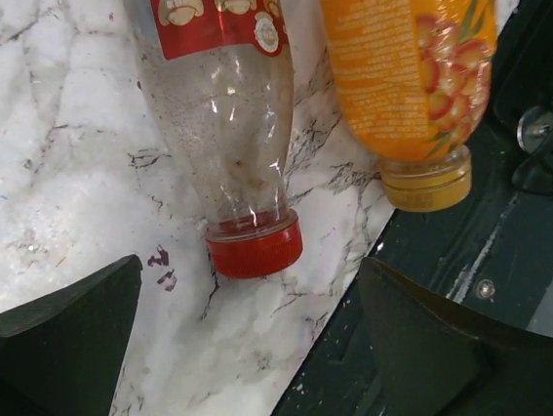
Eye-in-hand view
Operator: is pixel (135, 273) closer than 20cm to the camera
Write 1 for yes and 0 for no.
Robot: 1
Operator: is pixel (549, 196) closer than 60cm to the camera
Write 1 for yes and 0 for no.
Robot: 1
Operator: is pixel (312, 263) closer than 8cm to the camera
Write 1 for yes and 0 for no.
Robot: 0
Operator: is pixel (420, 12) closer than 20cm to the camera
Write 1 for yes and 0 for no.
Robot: 1
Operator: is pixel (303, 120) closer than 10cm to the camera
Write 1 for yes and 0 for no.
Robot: 0
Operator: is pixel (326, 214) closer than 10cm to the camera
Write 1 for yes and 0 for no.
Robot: 0
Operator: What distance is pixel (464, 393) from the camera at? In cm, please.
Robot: 7.1cm
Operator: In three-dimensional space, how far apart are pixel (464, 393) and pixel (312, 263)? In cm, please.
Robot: 12.9cm
